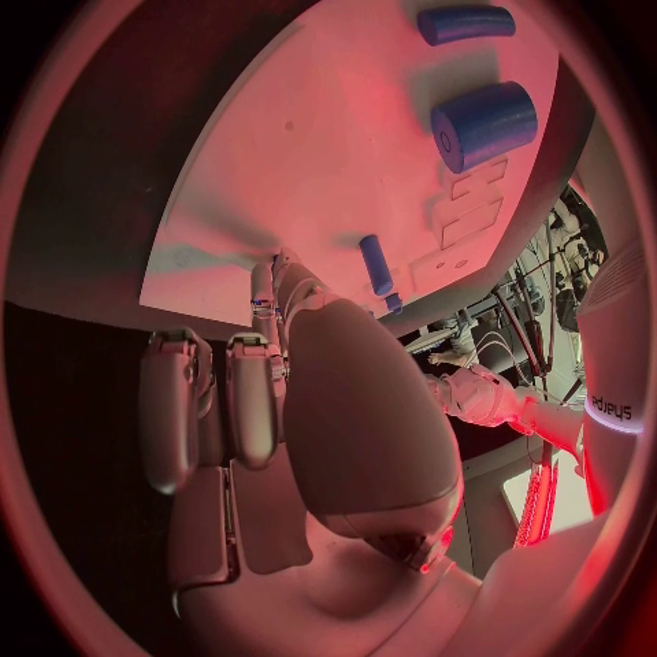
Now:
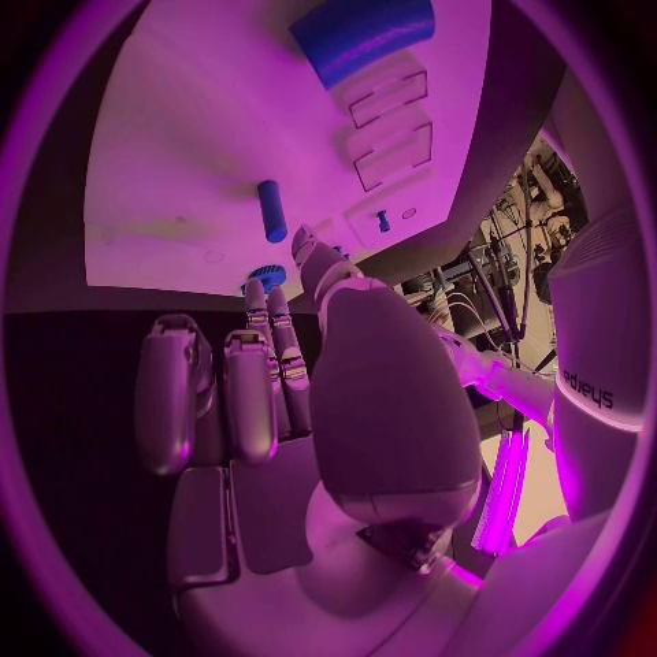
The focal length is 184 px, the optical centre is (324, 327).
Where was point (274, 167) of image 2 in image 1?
[379, 223]
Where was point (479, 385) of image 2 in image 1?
[513, 421]
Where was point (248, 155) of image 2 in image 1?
[358, 207]
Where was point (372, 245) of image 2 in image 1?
[423, 289]
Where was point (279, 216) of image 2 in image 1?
[385, 271]
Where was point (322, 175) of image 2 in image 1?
[407, 233]
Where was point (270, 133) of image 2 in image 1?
[382, 192]
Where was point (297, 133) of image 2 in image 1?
[402, 196]
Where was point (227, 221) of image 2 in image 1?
[315, 263]
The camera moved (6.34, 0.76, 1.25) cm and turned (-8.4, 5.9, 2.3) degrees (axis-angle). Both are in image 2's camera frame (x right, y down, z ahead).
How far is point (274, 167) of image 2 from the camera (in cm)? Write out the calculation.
Match in image 1: (379, 223)
Lens distortion: too large to triangulate
Estimated depth ≈ 12.0 cm
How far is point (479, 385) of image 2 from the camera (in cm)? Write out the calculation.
Match in image 1: (513, 421)
Lens distortion: too large to triangulate
Estimated depth ≈ 37.5 cm
